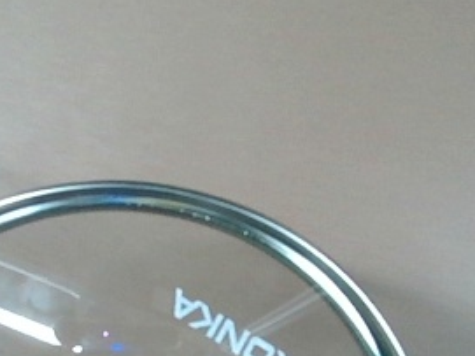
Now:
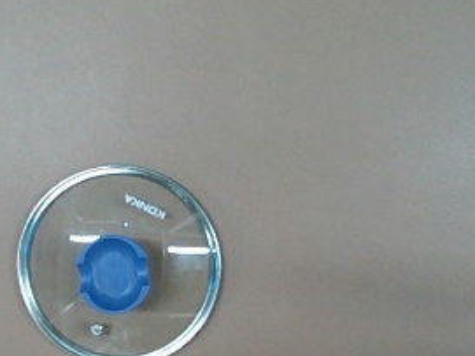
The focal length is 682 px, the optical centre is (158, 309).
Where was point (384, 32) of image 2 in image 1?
[456, 140]
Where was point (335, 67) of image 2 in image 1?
[367, 178]
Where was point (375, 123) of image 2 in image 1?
[413, 279]
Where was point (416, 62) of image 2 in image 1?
out of view
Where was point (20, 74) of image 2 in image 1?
out of view
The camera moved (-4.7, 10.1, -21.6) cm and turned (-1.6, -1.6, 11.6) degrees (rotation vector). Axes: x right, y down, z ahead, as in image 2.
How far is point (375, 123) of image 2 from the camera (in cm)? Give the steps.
Match in image 1: (413, 279)
Lens distortion: small
Without the rotation = (413, 279) rotated by (1.6, 1.6, -11.6) degrees = (422, 206)
Shift in y = 206 - 123 = 83 px
Pixels from centre = 206 - 309 = -103 px
Depth = (focal length * move down - pixels from centre * move ahead) / shift = (682 * 10.1 - (-103) * (-21.6)) / 83 = (6888.2 - 2224.8) / 83 = 4663.4 / 83 = 56.2 cm
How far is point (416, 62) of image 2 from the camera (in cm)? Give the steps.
Match in image 1: out of view, so can't triangulate
Depth by eye ~ 54.3 cm
